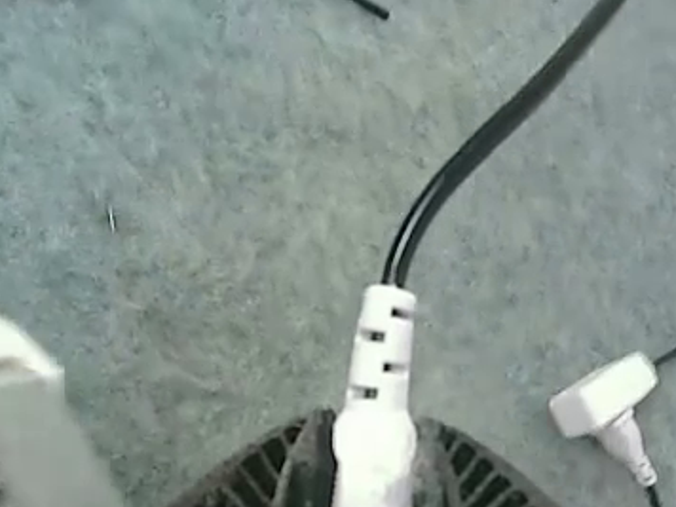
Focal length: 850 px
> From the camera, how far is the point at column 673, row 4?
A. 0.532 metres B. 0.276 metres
A. 0.532 metres
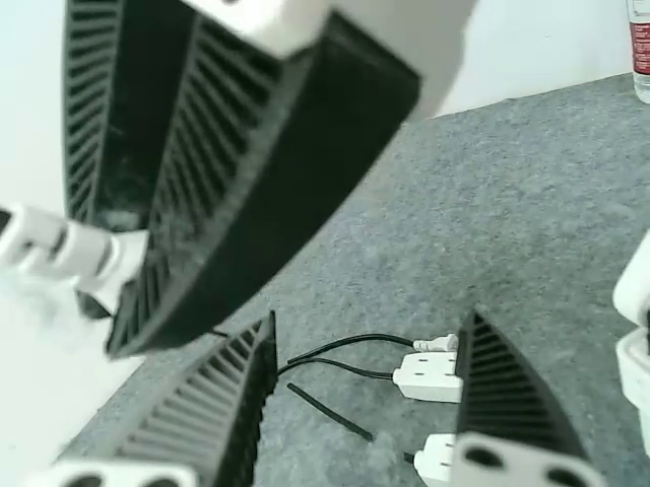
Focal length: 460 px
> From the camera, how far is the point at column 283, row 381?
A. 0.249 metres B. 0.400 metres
B. 0.400 metres
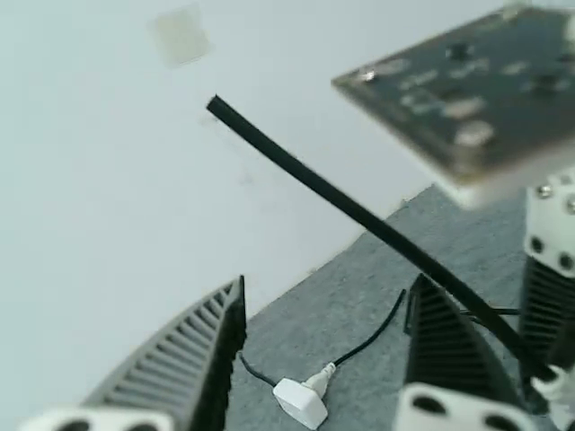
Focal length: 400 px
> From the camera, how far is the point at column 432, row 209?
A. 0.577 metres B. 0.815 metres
A. 0.577 metres
